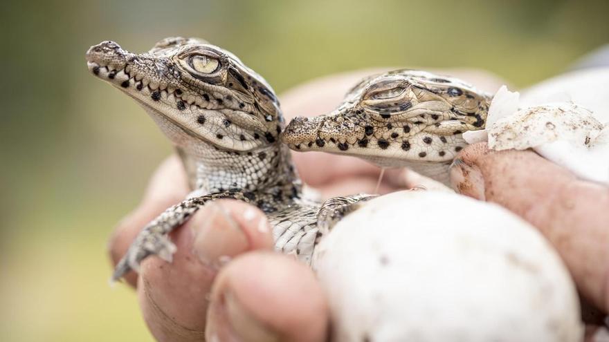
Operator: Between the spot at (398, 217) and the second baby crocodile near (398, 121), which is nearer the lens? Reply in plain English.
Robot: the spot at (398, 217)
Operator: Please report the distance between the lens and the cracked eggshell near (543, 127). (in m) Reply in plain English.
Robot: Around 0.180 m.
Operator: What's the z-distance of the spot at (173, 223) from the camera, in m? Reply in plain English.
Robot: About 0.179 m.
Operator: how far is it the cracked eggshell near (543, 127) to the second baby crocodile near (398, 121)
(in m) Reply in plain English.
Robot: Around 0.031 m, point to point.
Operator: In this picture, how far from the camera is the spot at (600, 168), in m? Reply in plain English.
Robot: Somewhere near 0.174 m.
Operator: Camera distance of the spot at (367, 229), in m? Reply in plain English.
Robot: I'd estimate 0.160 m.
